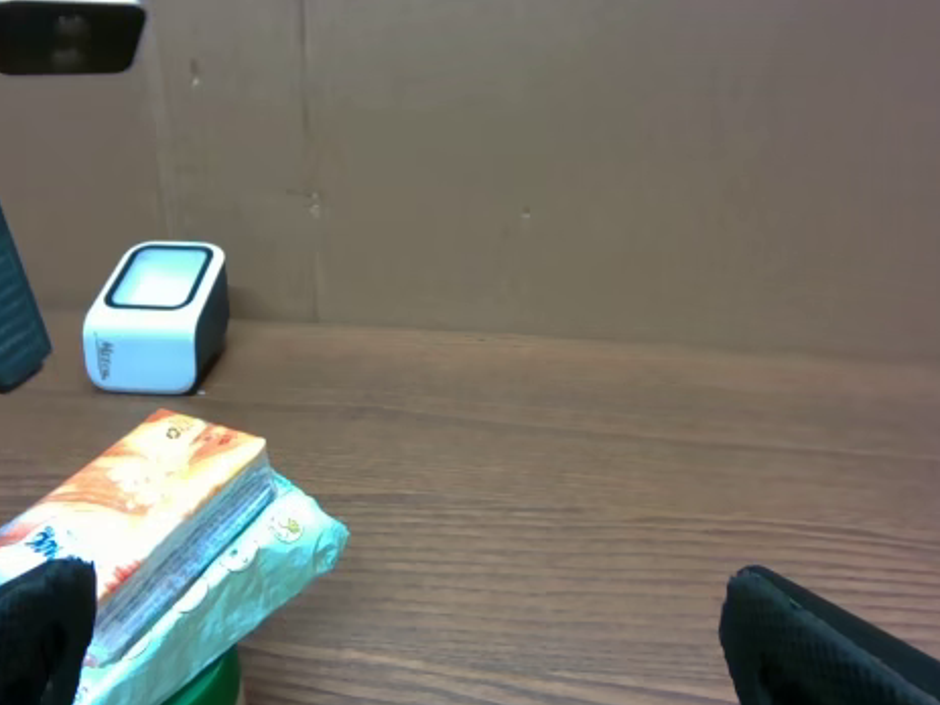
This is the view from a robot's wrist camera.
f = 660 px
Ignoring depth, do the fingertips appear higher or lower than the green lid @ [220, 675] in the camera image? Higher.
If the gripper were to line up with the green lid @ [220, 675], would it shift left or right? Left.
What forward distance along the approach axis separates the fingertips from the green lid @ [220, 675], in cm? 7.0 centimeters.
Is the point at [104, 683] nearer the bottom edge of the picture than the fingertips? Yes.
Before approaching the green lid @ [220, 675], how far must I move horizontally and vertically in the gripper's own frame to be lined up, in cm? Left by 5.9 centimeters, then down by 10.2 centimeters.
